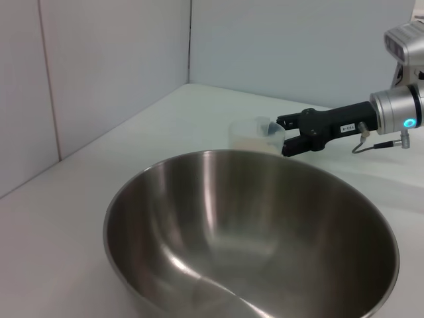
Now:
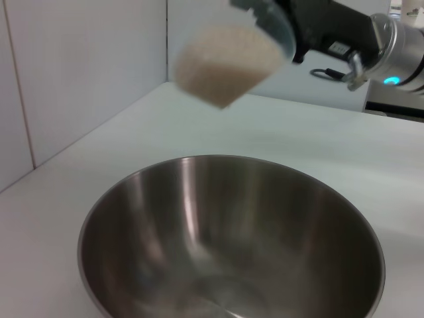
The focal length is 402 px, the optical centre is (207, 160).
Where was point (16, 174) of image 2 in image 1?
[44, 164]
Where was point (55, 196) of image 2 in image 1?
[80, 186]
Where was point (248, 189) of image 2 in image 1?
[266, 184]
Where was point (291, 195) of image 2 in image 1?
[308, 191]
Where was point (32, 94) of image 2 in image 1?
[62, 88]
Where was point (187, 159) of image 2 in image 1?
[209, 153]
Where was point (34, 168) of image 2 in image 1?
[60, 160]
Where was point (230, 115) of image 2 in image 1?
[248, 117]
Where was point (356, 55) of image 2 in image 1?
moved
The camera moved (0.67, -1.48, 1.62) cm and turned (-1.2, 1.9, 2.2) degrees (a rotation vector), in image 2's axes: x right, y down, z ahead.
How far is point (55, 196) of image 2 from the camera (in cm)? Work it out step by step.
Match in image 1: (80, 186)
Lens distortion: small
Without the rotation = (80, 186) rotated by (1.2, -1.9, -2.2) degrees = (66, 183)
Disparity in y = 183 - 196 = -13 px
Pixels from centre = 183 - 160 = 23 px
Depth = (focal length * move down - pixels from centre * move ahead) / disparity = (402 * (-1.48) - 23 * 1.62) / (-13) = (-594.96 - 37.26) / (-13) = -632.22 / (-13) = 48.6 cm
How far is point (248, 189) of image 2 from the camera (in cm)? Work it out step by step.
Match in image 1: (266, 184)
Lens distortion: small
Without the rotation = (266, 184) rotated by (1.2, -1.9, -2.2) degrees = (253, 173)
Disparity in y = 173 - 189 = -16 px
Pixels from centre = 173 - 160 = 13 px
Depth = (focal length * move down - pixels from centre * move ahead) / disparity = (402 * (-1.48) - 13 * 1.62) / (-16) = (-594.96 - 21.06) / (-16) = -616.02 / (-16) = 38.5 cm
